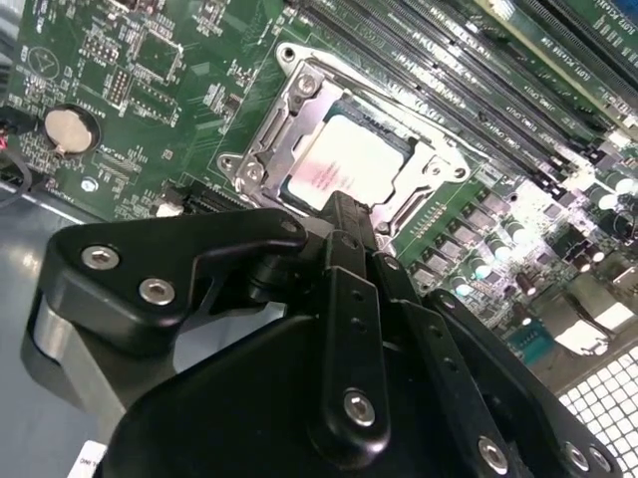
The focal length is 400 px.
how far away is the cpu seen at 343,163 from the coin battery seen at 73,128
Answer in a sentence. -> Measured point to point, the coin battery seen at 73,128 and the cpu seen at 343,163 are 122mm apart.
what depth is the coin battery seen at 73,128 at
Answer in a sentence. -> As far as I can tell, the coin battery seen at 73,128 is 174mm from the camera.
What's the distance from my viewpoint to the point at 458,111? Answer in a sentence. -> In this image, the depth of the point at 458,111 is roughly 173mm.
Tell me if the point at 359,392 is farther away than the point at 622,393. Reply YES or NO. -> NO.
Compared with the point at 400,76, is the point at 179,380 closer to the camera? Reply YES or NO. -> YES.
